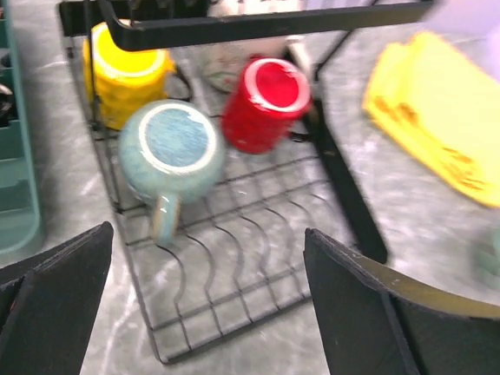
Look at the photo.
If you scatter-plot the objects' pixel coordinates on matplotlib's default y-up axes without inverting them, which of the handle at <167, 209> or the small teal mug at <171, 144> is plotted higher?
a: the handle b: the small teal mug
a: the handle
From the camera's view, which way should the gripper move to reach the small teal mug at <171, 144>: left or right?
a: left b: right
a: left
